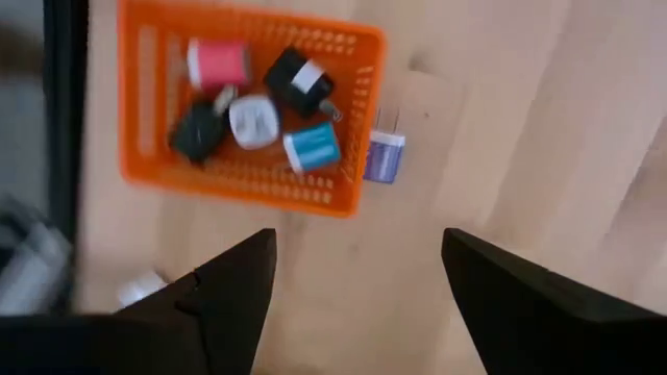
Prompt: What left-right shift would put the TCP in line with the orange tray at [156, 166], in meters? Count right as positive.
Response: -0.128

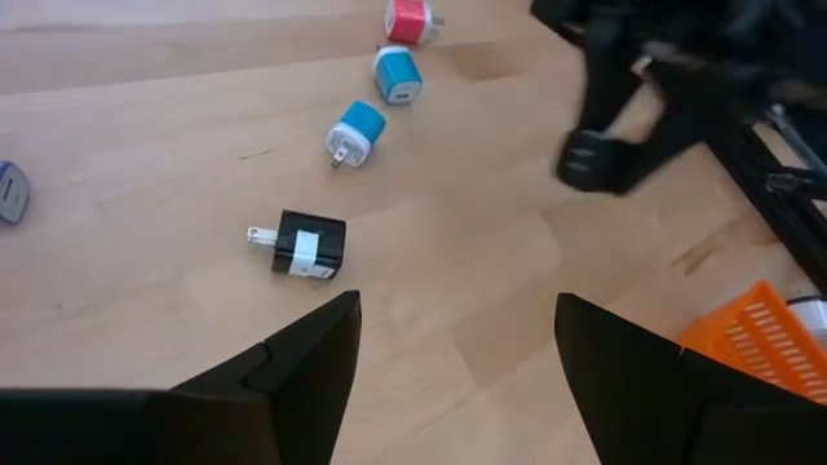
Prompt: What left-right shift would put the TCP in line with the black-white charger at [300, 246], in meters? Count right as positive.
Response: -0.077

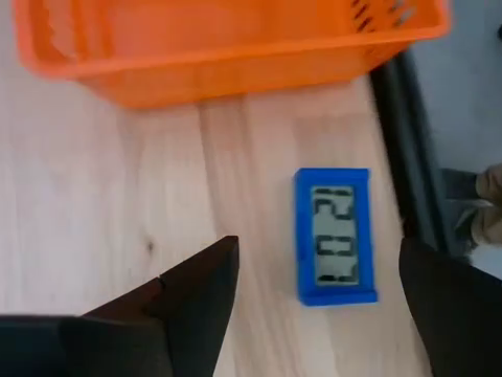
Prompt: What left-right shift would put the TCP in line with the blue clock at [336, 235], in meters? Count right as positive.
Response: 0.014

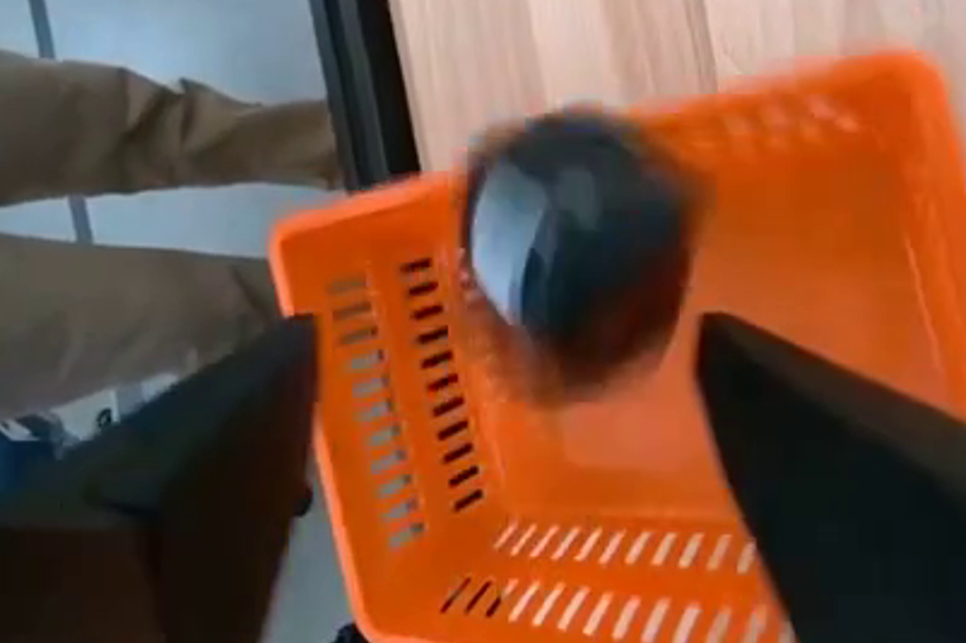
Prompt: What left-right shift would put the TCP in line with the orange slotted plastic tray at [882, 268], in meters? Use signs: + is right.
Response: 0.082

